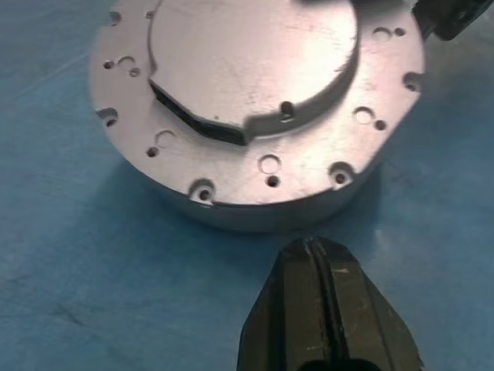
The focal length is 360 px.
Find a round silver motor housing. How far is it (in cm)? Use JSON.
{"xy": [258, 106], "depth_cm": 8.9}
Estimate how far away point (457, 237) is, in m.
0.108
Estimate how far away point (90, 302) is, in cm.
9.8
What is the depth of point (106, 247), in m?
0.109
